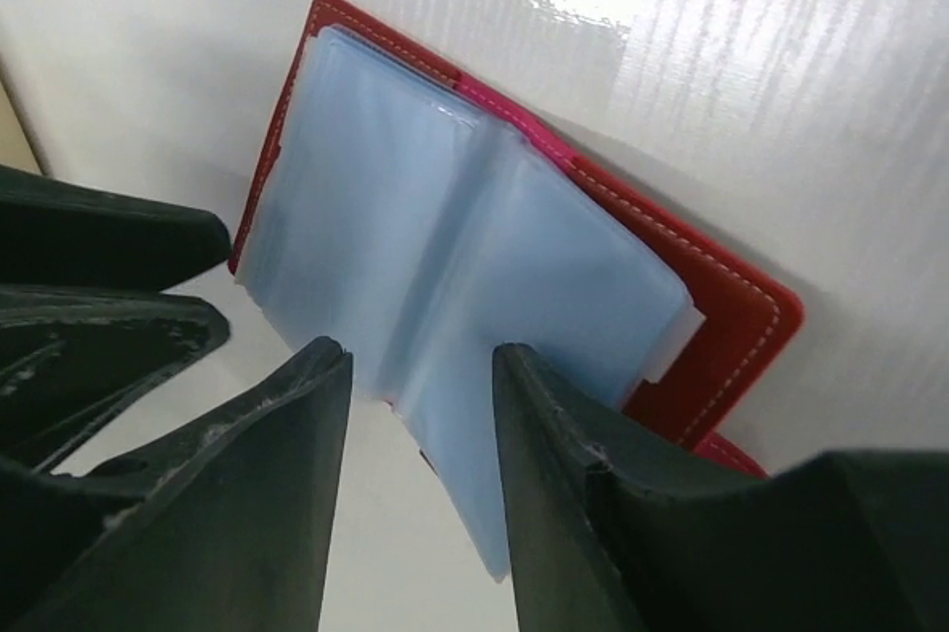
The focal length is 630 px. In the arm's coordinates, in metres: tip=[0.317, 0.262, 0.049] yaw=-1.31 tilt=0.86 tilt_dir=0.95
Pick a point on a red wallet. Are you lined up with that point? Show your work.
Red wallet: at (753, 314)
Going straight down, the gripper lands at: (460, 346)
Error right in the image: about 0.066 m
Error up in the image: about 0.018 m
Image right, in the arm's axes = (cos(yaw), sin(yaw)) = (cos(-1.31), sin(-1.31)) = (0.258, -0.966)
Image up, in the arm's axes = (-sin(yaw), cos(yaw)) = (0.966, 0.258)
Move = error right * image right + error up * image up = 0.066 * (0.258, -0.966) + 0.018 * (0.966, 0.258) = (0.034, -0.059) m
New position = tip + move = (0.317, 0.262) + (0.034, -0.059) = (0.351, 0.203) m
Length of the move = sqrt(0.034^2 + (-0.059)^2) = 0.068 m
Lined up (within 0.02 m)? 0.068 >= 0.02, so no
